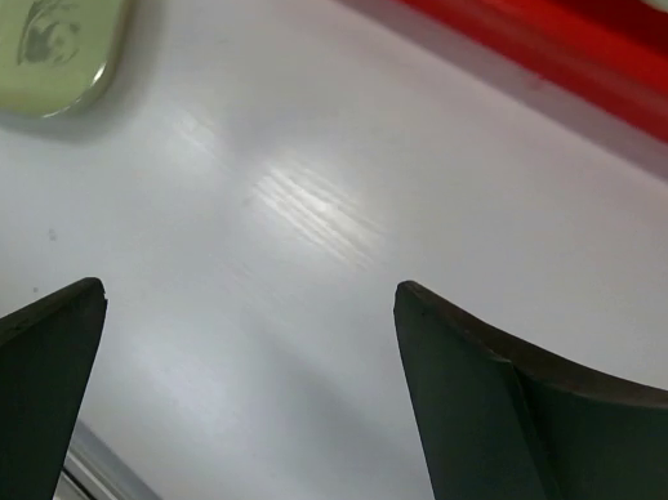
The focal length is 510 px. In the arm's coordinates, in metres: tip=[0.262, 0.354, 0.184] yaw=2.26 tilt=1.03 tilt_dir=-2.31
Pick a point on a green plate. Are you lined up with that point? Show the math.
Green plate: pixel (27, 25)
Where the gripper would land if lowered vertically: (322, 295)
Offset right in the image: about -0.216 m
Offset up in the image: about 0.199 m
Image right, in the arm's axes = (cos(yaw), sin(yaw)) = (cos(2.26), sin(2.26)) = (-0.636, 0.772)
Image up, in the arm's axes = (-sin(yaw), cos(yaw)) = (-0.772, -0.636)
Move = offset right * image right + offset up * image up = -0.216 * (-0.636, 0.772) + 0.199 * (-0.772, -0.636) = (-0.016, -0.293) m
Target = tip + move = (0.262, 0.354) + (-0.016, -0.293) = (0.246, 0.061) m
Distance to move = sqrt((-0.016)^2 + (-0.293)^2) = 0.293 m
Lined up (within 0.02 m)? 0.293 >= 0.02, so no
